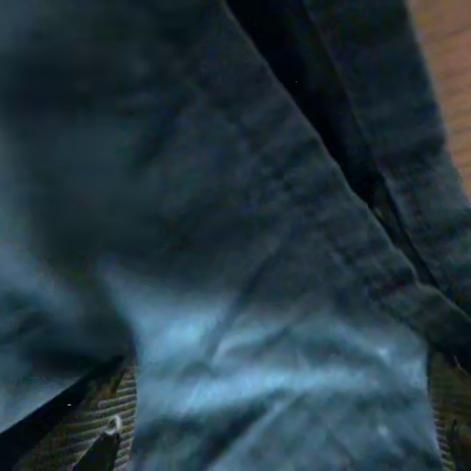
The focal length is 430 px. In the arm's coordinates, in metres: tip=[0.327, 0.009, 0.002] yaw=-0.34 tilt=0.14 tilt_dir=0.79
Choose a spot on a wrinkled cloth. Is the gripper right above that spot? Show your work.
Wrinkled cloth: at (162, 183)
Going straight down, the gripper lands at: (276, 354)
Error right in the image ~ -0.025 m
Error up in the image ~ 0.044 m
Image right, in the arm's axes = (cos(yaw), sin(yaw)) = (cos(-0.34), sin(-0.34)) = (0.943, -0.333)
Image up, in the arm's axes = (-sin(yaw), cos(yaw)) = (0.333, 0.943)
Move = error right * image right + error up * image up = -0.025 * (0.943, -0.333) + 0.044 * (0.333, 0.943) = (-0.009, 0.050) m
Goal = tip + move = (0.327, 0.009) + (-0.009, 0.050) = (0.318, 0.059) m
Length of the move = sqrt((-0.009)**2 + 0.050**2) = 0.051 m
Lined up (within 0.02 m)? 0.051 >= 0.02, so no
